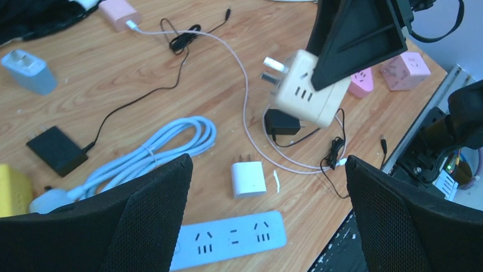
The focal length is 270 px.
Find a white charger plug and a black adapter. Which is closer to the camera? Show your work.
White charger plug: pixel (246, 170), depth ≈ 36.2 cm
Black adapter: pixel (52, 145), depth ≈ 30.5 cm
Comparison: 30.5 < 36.2
Closer to the camera: black adapter
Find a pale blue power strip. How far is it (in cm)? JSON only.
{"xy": [215, 240], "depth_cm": 31.0}
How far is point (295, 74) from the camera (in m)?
0.235
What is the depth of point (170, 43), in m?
0.441
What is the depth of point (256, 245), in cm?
32.1
